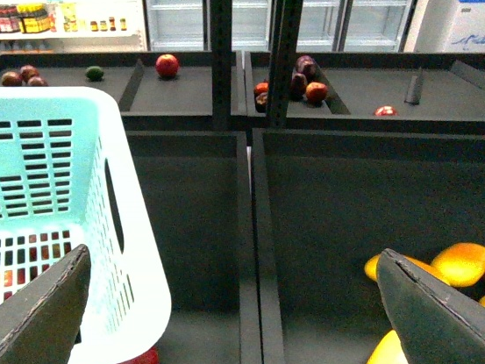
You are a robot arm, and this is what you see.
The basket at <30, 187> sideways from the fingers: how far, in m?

left: 0.212

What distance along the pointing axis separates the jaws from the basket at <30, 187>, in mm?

271

